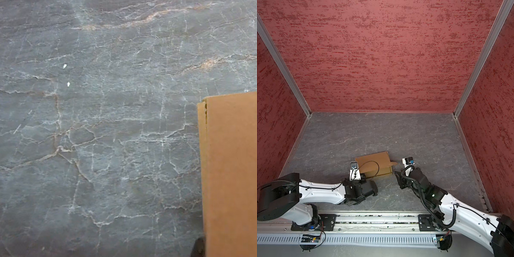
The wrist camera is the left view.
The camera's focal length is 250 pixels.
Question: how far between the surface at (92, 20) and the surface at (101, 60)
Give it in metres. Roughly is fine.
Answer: approx. 0.08 m

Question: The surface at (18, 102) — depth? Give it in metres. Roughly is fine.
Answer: approx. 0.29 m

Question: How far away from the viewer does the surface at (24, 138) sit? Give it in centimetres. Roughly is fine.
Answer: approx. 26 cm

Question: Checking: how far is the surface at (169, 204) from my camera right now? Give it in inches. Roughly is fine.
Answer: approx. 7 in

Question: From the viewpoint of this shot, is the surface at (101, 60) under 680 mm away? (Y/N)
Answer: Y

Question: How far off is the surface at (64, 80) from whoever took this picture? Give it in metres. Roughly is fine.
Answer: approx. 0.29 m

